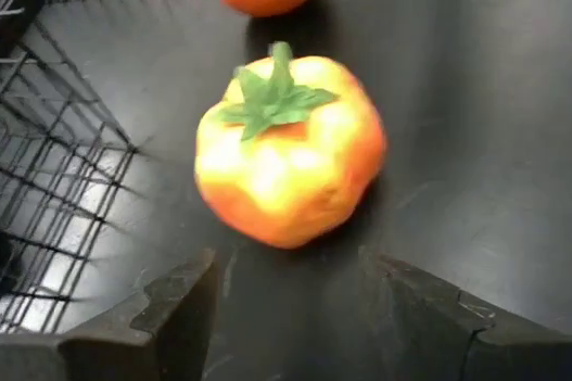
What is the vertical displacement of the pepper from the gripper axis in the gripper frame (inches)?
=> up by 1.1
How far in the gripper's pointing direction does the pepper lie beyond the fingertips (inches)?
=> 1.0
